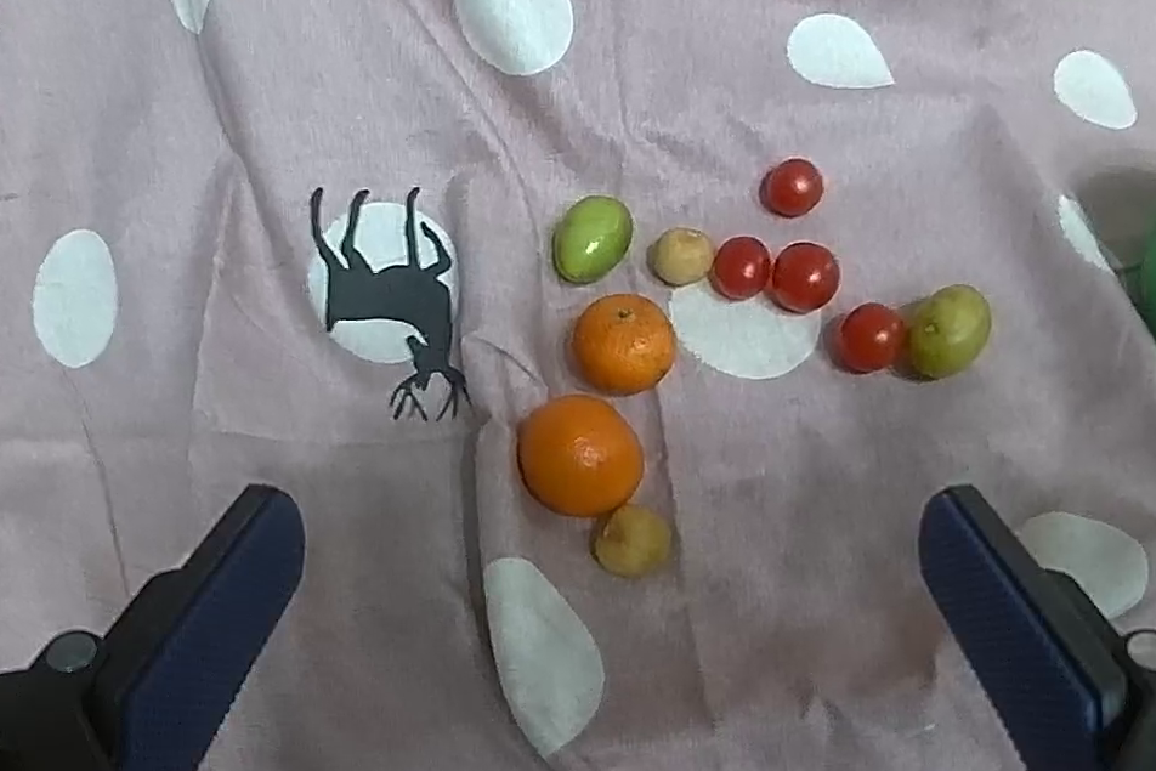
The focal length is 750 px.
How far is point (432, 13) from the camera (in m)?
0.335
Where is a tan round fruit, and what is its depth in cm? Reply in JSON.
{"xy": [634, 542], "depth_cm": 24.7}
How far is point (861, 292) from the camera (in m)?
0.335
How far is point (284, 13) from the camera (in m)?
0.301
